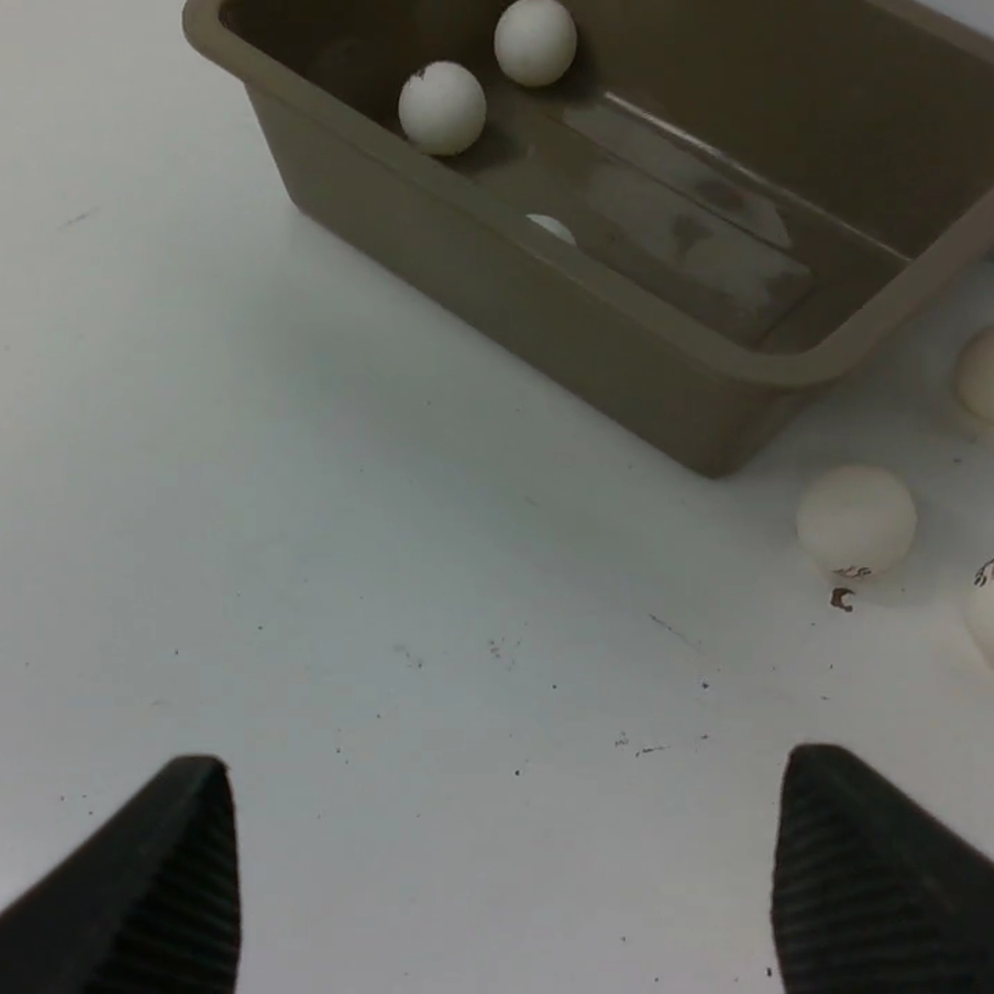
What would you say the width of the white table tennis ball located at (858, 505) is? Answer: roughly 4 cm
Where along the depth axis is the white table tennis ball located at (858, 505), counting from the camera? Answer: About 43 cm from the camera.
